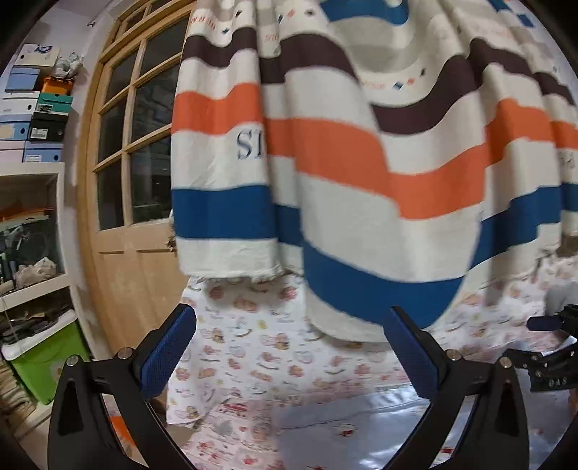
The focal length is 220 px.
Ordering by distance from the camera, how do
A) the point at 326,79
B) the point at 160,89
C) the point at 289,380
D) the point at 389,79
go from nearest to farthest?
the point at 326,79 < the point at 389,79 < the point at 289,380 < the point at 160,89

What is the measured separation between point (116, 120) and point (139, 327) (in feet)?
2.780

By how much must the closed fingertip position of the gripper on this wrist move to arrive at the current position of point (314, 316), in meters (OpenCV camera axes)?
(0.036, 0.065, 0.155)

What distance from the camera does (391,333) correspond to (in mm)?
96

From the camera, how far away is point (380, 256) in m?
0.213

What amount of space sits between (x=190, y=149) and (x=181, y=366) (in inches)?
15.43

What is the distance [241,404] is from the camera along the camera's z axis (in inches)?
10.81

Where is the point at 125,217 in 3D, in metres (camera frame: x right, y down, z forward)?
(-0.562, -0.083, 0.617)

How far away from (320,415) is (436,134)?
0.413 meters

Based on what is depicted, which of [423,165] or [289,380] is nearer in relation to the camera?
[423,165]

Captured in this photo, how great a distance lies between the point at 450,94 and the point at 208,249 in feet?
1.249

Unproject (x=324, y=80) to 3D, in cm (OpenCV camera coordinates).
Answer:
(4.1, -17.8, 19.6)

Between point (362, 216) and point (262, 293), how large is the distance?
0.216 meters

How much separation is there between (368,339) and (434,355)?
0.213m

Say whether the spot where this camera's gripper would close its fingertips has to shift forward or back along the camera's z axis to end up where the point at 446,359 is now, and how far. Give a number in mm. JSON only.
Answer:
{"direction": "back", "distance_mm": 73}

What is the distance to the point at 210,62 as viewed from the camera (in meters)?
0.241

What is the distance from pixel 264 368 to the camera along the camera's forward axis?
38.2 centimetres

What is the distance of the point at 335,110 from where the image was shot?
200mm

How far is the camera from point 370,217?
0.209m

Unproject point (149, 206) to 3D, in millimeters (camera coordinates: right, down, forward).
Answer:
(-437, -110, 600)

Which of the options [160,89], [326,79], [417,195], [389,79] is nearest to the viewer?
[326,79]

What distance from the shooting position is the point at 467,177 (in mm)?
186

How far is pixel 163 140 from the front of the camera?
0.551 meters

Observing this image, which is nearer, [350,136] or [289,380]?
[350,136]

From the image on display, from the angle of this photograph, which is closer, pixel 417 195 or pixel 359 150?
pixel 359 150

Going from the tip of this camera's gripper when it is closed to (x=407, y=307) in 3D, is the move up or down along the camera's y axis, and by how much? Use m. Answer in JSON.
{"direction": "down", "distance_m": 0.041}

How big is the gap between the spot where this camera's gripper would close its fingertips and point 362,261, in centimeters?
12.0
